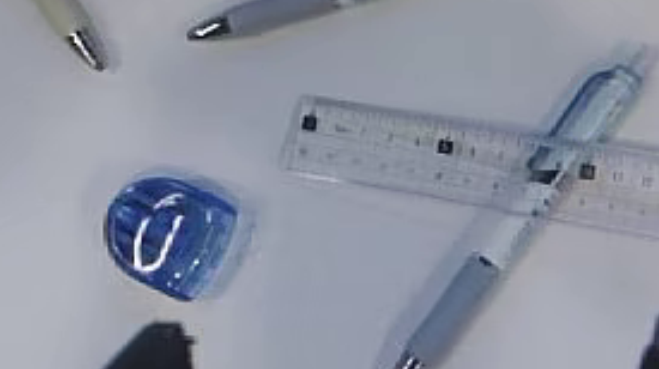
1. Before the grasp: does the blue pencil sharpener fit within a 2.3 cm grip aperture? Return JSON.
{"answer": false}
